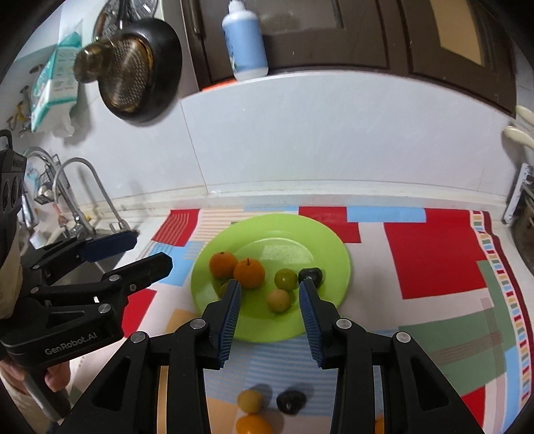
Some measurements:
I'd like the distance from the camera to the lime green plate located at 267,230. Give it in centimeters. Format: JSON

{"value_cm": 33.7}

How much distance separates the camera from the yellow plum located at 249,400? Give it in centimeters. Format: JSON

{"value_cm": 14.0}

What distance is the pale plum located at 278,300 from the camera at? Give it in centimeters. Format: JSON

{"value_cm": 22.1}

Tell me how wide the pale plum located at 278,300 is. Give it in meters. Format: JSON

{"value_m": 0.027}

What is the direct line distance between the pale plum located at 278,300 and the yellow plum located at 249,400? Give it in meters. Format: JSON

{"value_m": 0.117}

